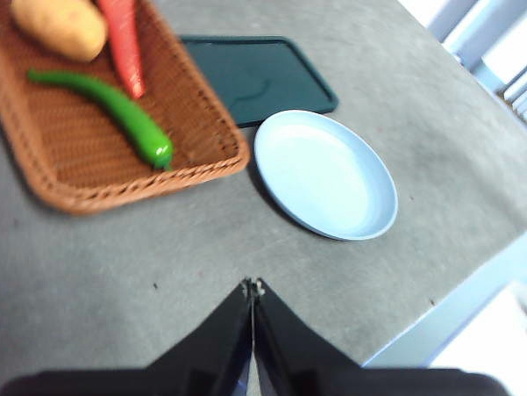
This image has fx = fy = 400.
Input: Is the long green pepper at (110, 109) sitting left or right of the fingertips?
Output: left
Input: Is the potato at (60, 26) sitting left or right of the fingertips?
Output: left
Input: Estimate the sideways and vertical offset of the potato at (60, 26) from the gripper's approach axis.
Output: 0.185 m left and 0.102 m up
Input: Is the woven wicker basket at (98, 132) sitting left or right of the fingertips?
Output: left
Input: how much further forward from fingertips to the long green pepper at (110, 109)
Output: roughly 0.296 m
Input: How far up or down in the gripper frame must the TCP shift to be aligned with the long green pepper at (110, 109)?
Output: 0.028 m up
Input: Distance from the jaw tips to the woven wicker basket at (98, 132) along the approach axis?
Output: roughly 0.292 m
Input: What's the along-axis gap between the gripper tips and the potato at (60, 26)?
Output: roughly 0.315 m
